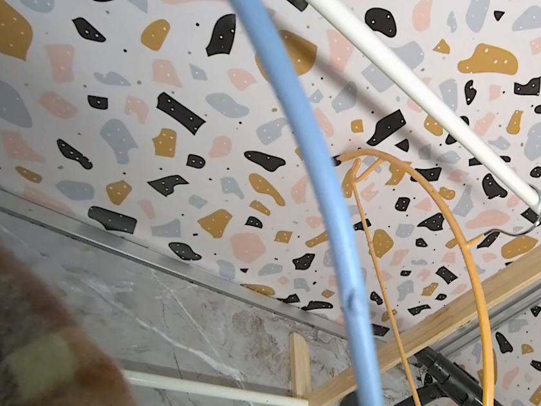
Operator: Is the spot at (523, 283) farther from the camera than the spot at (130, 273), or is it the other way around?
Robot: spot at (130, 273)
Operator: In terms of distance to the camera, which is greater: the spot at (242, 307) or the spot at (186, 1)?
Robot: spot at (242, 307)
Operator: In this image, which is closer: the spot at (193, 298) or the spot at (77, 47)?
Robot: spot at (77, 47)
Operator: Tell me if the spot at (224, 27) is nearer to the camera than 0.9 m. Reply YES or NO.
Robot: YES.
